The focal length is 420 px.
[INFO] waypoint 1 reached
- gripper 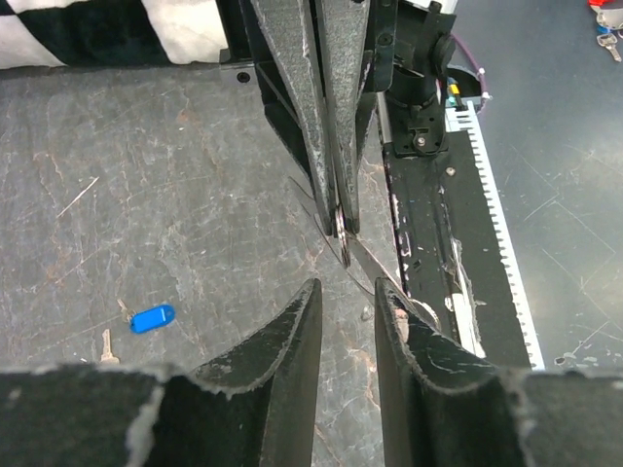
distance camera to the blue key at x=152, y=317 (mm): 473
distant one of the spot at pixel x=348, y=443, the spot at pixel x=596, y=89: spot at pixel x=596, y=89
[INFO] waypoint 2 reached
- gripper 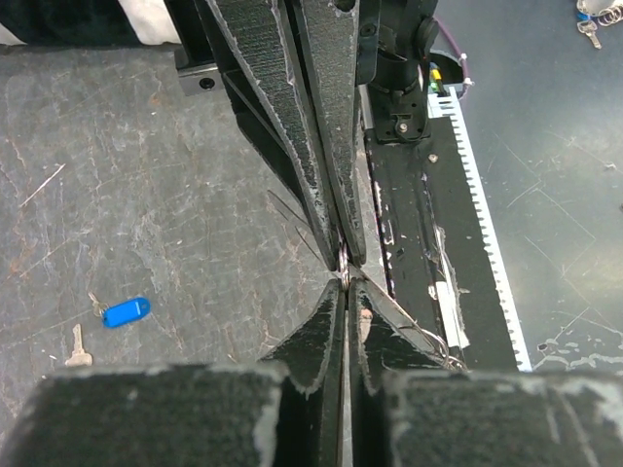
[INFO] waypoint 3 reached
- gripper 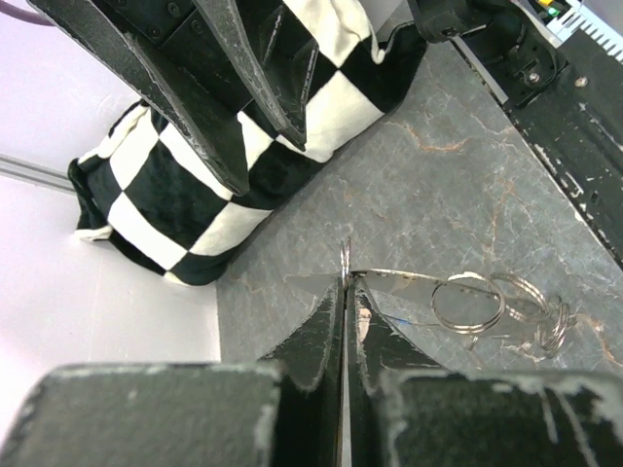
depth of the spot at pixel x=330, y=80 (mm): 617
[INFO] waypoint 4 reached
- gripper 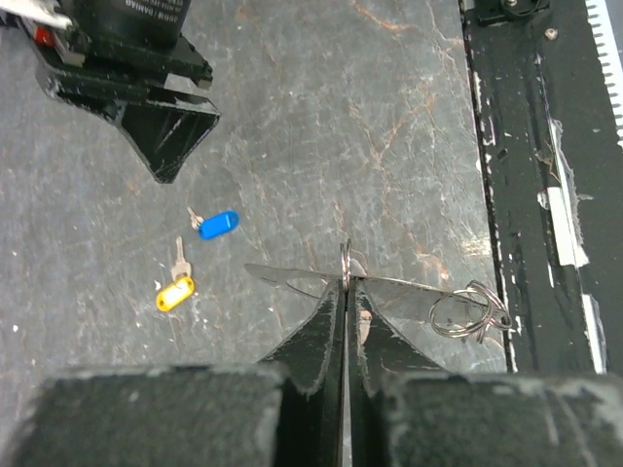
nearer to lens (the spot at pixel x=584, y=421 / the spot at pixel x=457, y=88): spot at pixel x=584, y=421
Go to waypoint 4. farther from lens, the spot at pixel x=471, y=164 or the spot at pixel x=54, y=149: spot at pixel x=54, y=149
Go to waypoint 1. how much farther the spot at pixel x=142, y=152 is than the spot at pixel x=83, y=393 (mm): 543
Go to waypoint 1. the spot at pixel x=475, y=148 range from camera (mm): 523
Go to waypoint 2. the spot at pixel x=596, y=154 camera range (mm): 493
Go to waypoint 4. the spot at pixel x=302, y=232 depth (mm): 427
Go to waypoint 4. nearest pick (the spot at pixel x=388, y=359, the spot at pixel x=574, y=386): spot at pixel x=574, y=386
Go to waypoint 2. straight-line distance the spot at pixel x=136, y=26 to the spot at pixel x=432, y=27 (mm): 374
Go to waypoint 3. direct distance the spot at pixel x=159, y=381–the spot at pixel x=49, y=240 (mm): 955
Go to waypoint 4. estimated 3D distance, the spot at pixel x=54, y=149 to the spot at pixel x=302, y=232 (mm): 395
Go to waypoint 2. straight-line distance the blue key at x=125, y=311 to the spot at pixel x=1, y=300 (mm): 136
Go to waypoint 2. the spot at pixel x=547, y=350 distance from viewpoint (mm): 406
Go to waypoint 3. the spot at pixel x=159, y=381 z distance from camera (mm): 34
